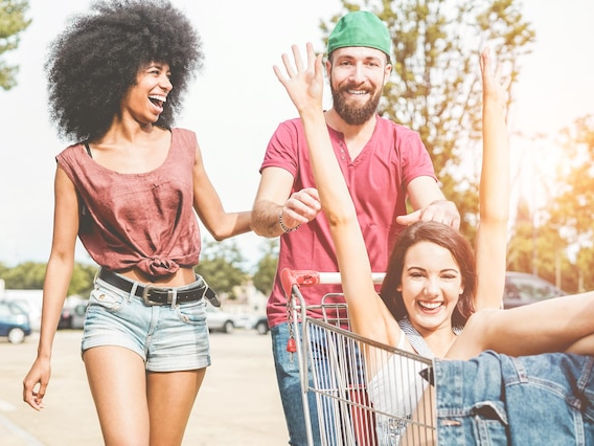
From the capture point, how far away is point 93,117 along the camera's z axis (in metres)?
3.89

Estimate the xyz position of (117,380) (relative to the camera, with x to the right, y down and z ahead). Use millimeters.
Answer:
(-655, 575, 3388)

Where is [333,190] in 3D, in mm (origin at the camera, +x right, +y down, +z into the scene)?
(110, -100, 2817)

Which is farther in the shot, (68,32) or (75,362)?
(75,362)

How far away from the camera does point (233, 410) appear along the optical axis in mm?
9946

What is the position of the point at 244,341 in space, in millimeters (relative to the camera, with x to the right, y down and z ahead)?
(-1742, 3915, 30537)

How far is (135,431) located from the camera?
11.0ft

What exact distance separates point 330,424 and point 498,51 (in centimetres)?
1458

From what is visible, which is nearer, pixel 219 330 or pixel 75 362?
pixel 75 362

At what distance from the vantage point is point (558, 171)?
34.5 meters

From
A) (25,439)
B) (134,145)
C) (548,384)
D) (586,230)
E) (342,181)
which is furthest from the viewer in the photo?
(586,230)

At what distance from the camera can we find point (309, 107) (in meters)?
2.87

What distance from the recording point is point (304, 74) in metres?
2.93

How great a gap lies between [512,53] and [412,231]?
14238 millimetres

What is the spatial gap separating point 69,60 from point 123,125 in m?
0.49

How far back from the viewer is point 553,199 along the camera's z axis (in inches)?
1461

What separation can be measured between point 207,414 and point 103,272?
637 centimetres

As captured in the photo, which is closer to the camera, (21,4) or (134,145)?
(134,145)

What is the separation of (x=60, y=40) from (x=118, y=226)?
1.10 m

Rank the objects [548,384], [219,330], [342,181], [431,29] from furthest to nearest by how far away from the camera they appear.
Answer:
[219,330], [431,29], [342,181], [548,384]

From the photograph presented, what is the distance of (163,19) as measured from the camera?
13.8 ft

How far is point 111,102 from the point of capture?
387cm

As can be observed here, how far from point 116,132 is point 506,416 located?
2.41m
